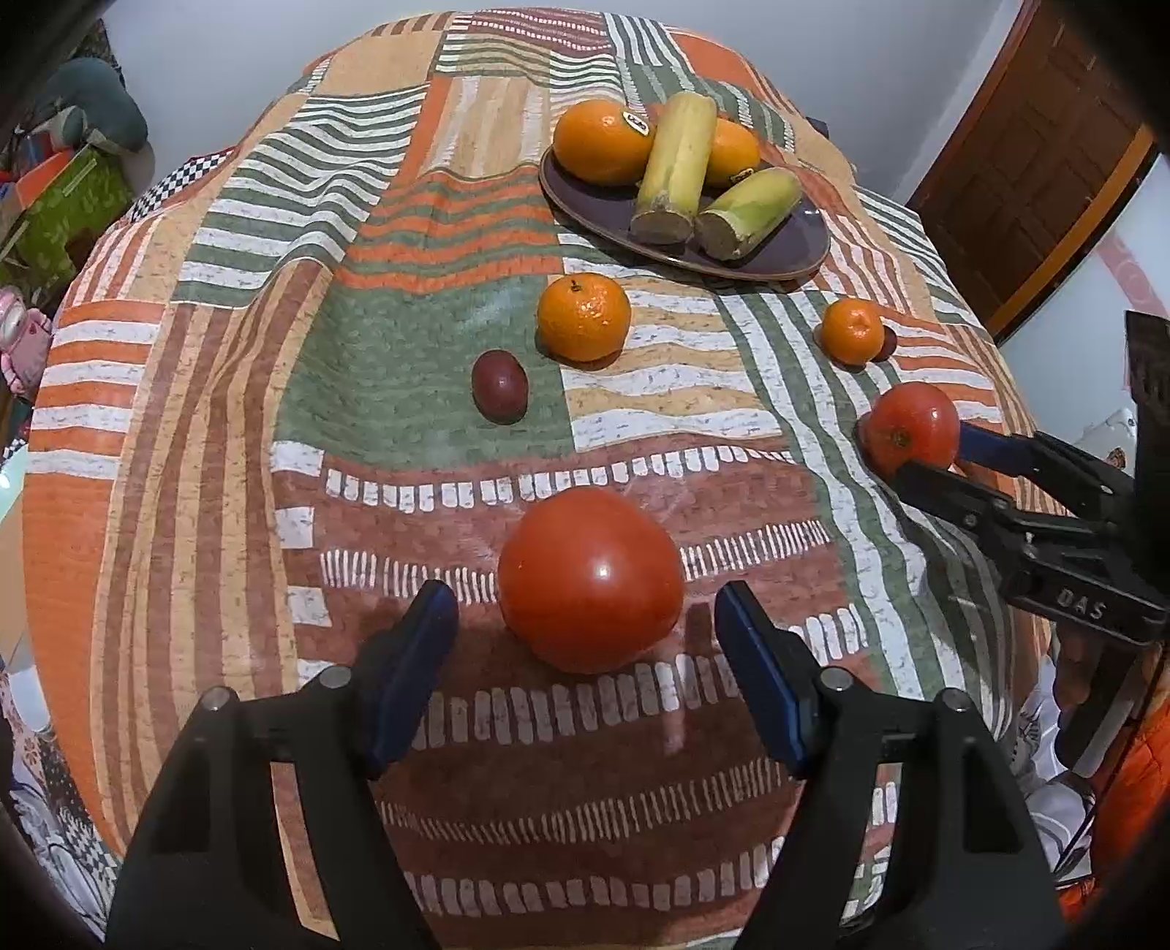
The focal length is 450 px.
Suppose someone pokes the dark plate at [794, 248] so it slides left in the picture; does it go toward the centre or away from the centre of the frame?
=> toward the centre
For the slowest grab of the dark plate at [794, 248], should the gripper parked at the left or right edge of the picture be used?
=> left
If I tell someone to run a cable straight from the camera to one object, which needs more cable, the dark reddish round fruit at [497, 374] or the red tomato at [591, 575]?
=> the dark reddish round fruit
